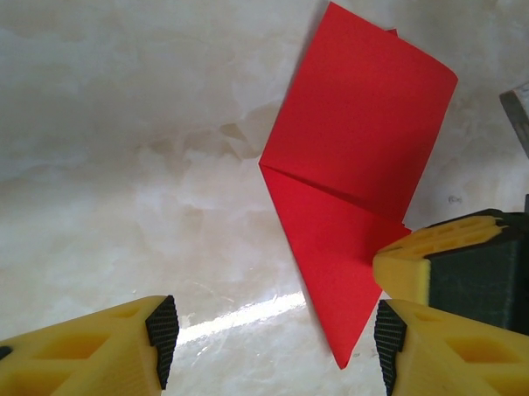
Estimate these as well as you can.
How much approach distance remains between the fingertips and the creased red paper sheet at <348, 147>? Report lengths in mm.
about 132 millimetres
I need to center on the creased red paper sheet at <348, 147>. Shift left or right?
right
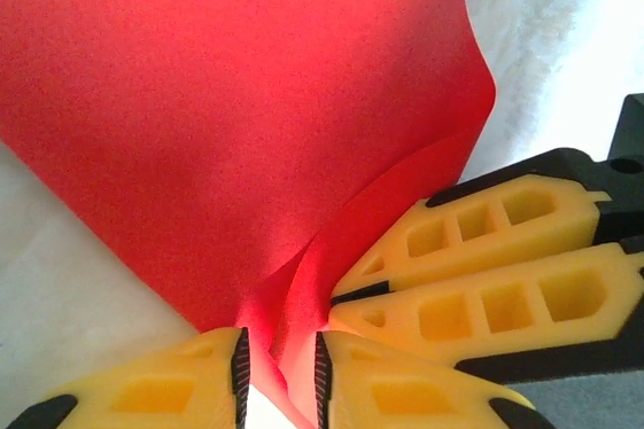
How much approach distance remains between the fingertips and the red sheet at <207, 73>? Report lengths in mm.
about 7 millimetres
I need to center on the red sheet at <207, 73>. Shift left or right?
left
